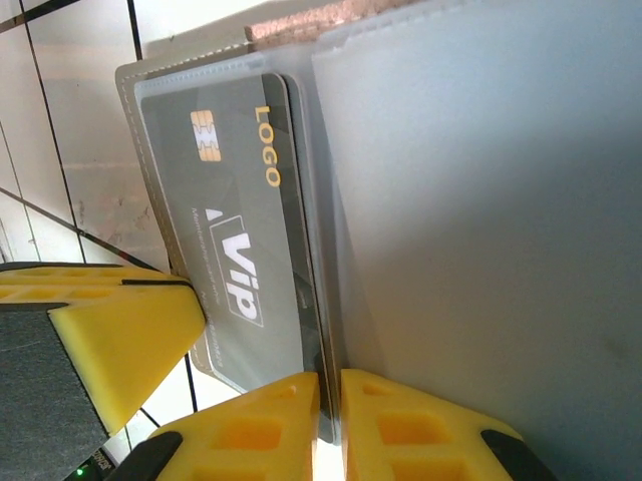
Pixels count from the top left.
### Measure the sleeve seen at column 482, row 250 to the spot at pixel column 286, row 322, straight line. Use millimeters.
50mm

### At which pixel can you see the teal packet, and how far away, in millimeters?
I can't answer that: there isn't a teal packet in the photo.

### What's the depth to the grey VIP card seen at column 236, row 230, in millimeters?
96mm

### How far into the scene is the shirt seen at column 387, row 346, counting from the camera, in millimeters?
I can't spot any shirt.

